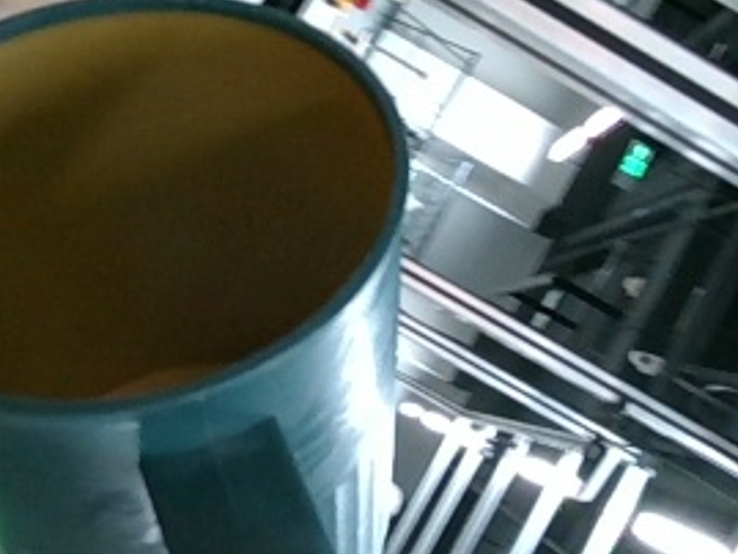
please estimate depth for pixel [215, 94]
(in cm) 16.9 cm
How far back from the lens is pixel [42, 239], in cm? 17.9 cm
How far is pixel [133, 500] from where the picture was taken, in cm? 12.4 cm
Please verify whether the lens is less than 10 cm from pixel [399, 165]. no
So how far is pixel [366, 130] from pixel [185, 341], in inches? 2.7 in
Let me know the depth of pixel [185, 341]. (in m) 0.204 m
